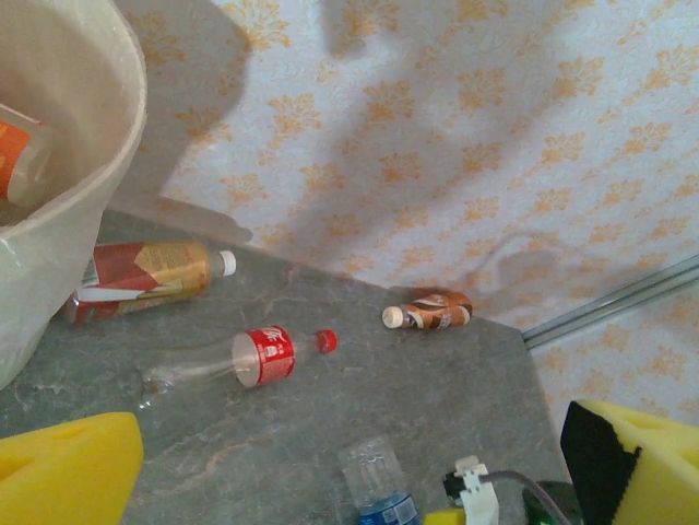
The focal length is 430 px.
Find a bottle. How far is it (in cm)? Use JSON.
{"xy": [260, 356], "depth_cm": 46.2}
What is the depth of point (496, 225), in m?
0.615
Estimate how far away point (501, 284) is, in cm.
75.5
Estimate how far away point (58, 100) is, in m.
0.301
